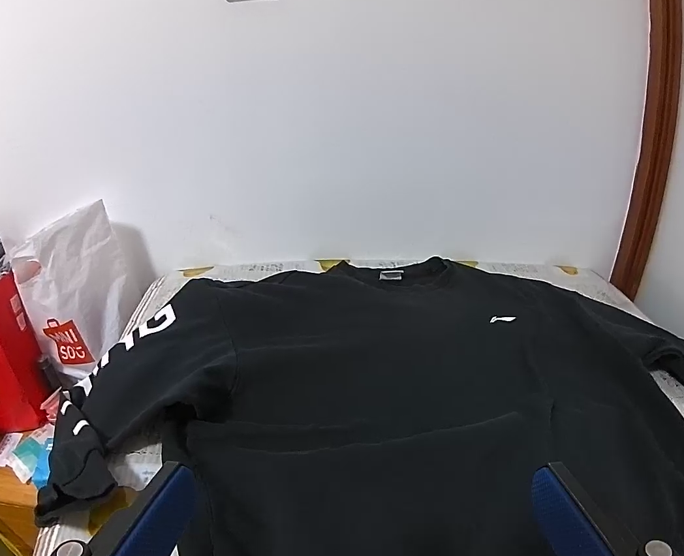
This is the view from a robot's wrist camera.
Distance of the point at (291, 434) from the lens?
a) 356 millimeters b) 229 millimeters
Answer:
a
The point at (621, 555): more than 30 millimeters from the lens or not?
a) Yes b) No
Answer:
a
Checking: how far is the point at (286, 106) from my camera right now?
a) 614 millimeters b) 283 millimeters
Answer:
a
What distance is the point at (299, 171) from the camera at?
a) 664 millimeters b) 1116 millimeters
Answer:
a
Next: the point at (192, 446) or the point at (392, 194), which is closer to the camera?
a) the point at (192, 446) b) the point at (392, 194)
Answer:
a
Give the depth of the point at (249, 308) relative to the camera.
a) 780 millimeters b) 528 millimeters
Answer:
b
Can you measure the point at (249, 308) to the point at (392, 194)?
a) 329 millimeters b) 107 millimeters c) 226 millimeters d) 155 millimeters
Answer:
a
